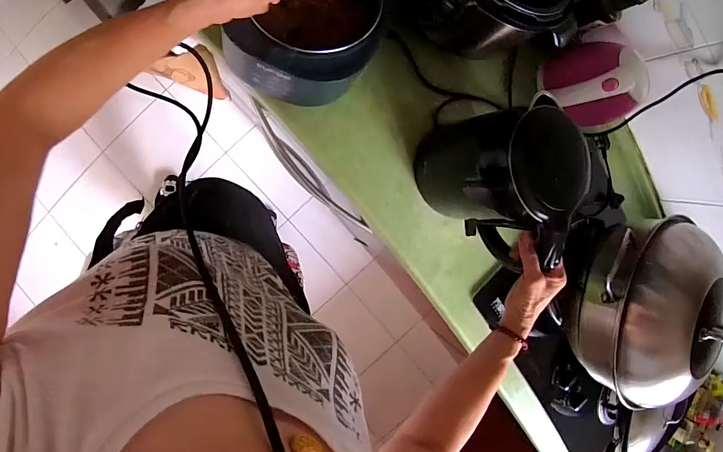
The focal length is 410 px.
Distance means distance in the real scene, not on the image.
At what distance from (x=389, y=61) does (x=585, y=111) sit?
13.15 inches

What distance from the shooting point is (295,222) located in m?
1.345

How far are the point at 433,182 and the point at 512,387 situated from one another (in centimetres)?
44.2

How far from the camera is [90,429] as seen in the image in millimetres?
118

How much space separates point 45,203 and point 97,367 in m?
1.322

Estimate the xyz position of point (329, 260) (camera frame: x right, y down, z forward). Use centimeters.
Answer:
(-10.6, 11.4, 137.8)

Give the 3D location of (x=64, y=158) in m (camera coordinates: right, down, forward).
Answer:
(-0.915, -0.227, 1.035)

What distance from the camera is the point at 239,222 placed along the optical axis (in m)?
0.496

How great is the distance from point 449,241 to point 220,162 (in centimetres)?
82.6

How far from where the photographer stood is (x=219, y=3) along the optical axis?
12.33 inches

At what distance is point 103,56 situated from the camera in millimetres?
247

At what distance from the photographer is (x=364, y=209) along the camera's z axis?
2.138ft

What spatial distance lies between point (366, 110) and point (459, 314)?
382 mm

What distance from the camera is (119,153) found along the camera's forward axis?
1.161 meters

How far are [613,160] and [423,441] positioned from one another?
0.714 meters

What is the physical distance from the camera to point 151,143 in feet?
3.843

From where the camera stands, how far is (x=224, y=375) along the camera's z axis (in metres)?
0.195

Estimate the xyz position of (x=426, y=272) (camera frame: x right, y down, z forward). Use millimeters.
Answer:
(110, 76, 682)
